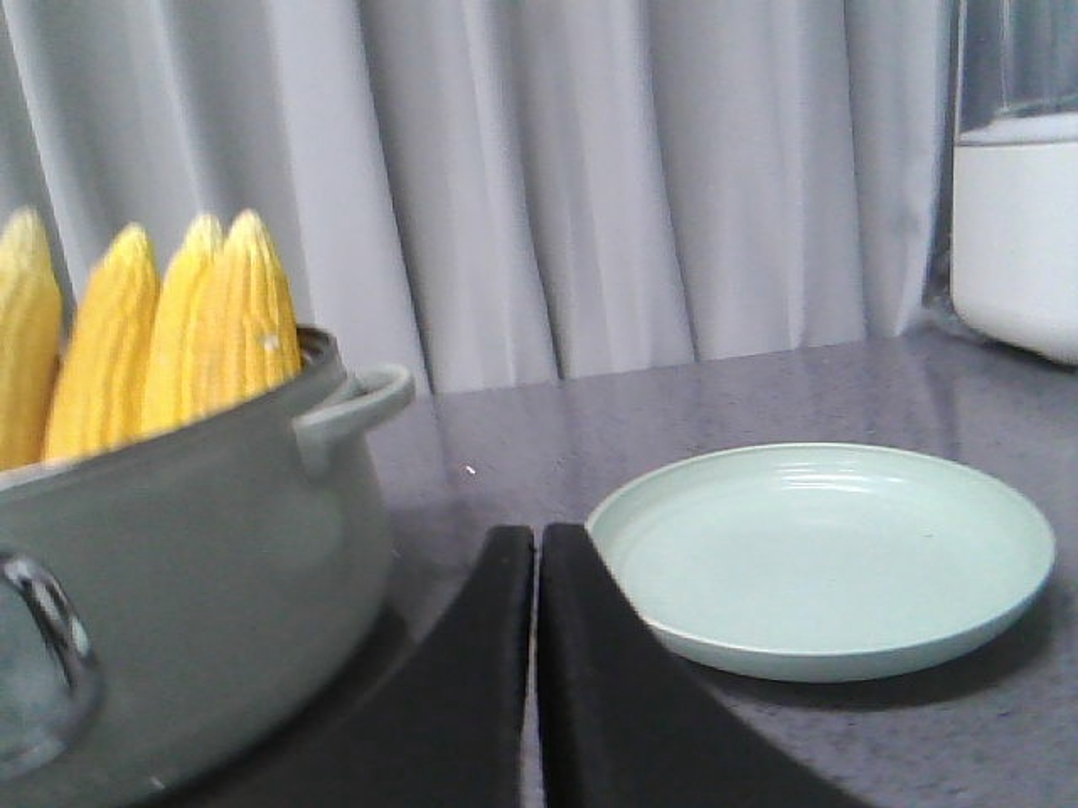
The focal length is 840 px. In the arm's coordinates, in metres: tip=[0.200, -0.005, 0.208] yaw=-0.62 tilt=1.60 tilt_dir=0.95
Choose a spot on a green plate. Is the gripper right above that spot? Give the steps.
Green plate: pixel (826, 556)
Where the gripper would land: below the image
Gap right in the image ≈ 0.123 m
Gap up in the image ≈ 0.239 m
Image right, in the arm's axes = (cos(yaw), sin(yaw)) = (cos(-0.62), sin(-0.62)) = (0.814, -0.581)
Image up, in the arm's axes = (-sin(yaw), cos(yaw)) = (0.581, 0.814)
Move = gap right · image right + gap up · image up = 0.123 · (0.814, -0.581) + 0.239 · (0.581, 0.814) = (0.239, 0.123) m
Target = tip + move = (0.200, -0.005) + (0.239, 0.123) = (0.439, 0.118) m
Length of the move = √(0.239² + 0.123²) = 0.269 m
Lined up (within 0.02 m)? 0.269 ≥ 0.02, so no
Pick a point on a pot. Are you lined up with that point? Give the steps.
Pot: pixel (187, 539)
Where the gripper would land: below the image
Gap right in the image ≈ -0.126 m
Gap up in the image ≈ 0.154 m
Image right, in the arm's axes = (cos(yaw), sin(yaw)) = (cos(-0.62), sin(-0.62)) = (0.814, -0.581)
Image up, in the arm's axes = (-sin(yaw), cos(yaw)) = (0.581, 0.814)
Move = gap right · image right + gap up · image up = -0.126 · (0.814, -0.581) + 0.154 · (0.581, 0.814) = (-0.013, 0.199) m
Target = tip + move = (0.200, -0.005) + (-0.013, 0.199) = (0.187, 0.194) m
Length of the move = √((-0.013)² + 0.199²) = 0.199 m
Lined up (within 0.02 m)? 0.199 ≥ 0.02, so no
